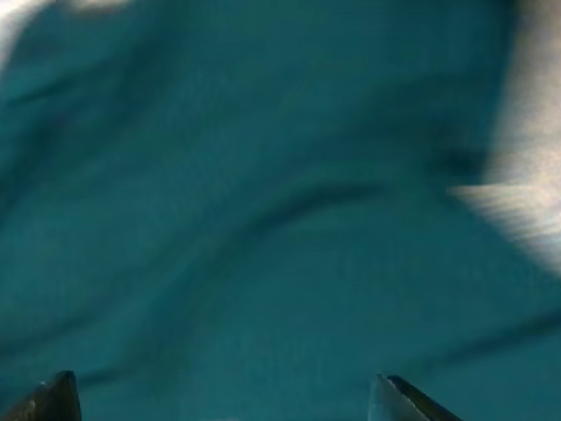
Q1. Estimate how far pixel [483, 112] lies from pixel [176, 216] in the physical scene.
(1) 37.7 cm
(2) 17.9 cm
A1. 2

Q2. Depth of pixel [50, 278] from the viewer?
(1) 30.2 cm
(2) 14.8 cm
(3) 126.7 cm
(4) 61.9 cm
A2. 1

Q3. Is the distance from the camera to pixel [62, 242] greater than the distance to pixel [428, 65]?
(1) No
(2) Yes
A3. 2

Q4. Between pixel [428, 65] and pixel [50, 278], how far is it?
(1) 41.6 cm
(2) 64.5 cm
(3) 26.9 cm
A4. 3

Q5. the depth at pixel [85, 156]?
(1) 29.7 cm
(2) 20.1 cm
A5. 1

